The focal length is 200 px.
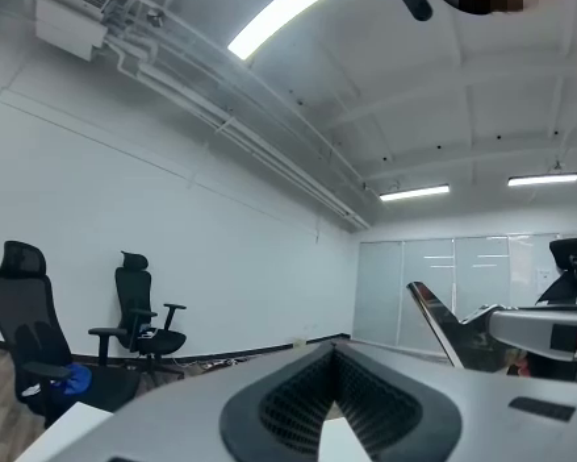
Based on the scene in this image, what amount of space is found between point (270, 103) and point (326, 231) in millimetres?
2491

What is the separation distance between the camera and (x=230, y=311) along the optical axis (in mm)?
2449

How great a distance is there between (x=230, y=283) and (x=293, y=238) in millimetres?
1299

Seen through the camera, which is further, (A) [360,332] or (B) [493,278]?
(A) [360,332]

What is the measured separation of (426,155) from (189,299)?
13.620 ft

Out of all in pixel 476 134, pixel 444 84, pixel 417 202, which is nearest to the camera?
pixel 444 84

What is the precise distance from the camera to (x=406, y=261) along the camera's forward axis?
3.547 meters

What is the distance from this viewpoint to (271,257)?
9.798ft

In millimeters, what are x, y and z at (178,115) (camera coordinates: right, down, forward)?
(-1364, -1384, 2168)

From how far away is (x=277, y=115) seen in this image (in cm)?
268.0

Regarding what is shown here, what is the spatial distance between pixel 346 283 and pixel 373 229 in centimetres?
143.2

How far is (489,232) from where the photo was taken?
2507mm

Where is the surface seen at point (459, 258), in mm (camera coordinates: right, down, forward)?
(3142, 466, 2792)

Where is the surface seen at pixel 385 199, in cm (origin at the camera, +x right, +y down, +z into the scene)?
(163.8, -57.2, 310.2)

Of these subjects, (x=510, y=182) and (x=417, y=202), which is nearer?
(x=510, y=182)

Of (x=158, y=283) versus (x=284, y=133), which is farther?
(x=284, y=133)

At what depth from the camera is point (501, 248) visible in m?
2.266

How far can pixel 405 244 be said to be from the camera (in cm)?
367.1

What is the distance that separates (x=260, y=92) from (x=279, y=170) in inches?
42.22

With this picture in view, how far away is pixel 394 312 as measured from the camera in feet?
11.150

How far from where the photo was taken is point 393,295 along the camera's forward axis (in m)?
3.533

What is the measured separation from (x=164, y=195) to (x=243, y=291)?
1504 millimetres

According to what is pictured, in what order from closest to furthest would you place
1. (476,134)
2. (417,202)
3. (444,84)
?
(444,84) → (476,134) → (417,202)
